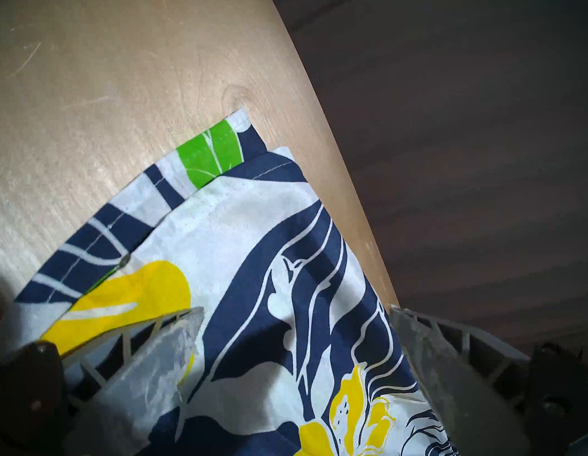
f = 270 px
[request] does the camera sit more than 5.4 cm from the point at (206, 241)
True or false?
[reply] true
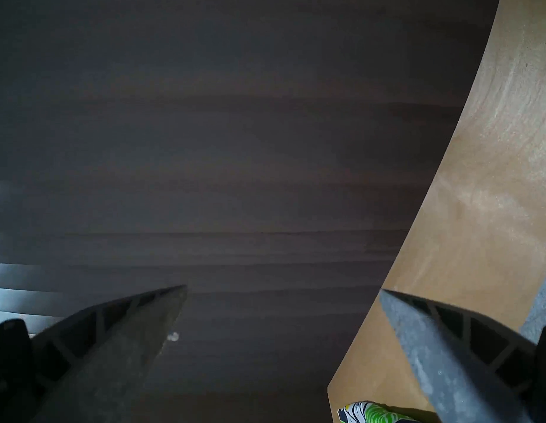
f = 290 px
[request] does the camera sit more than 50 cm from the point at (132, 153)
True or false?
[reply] true
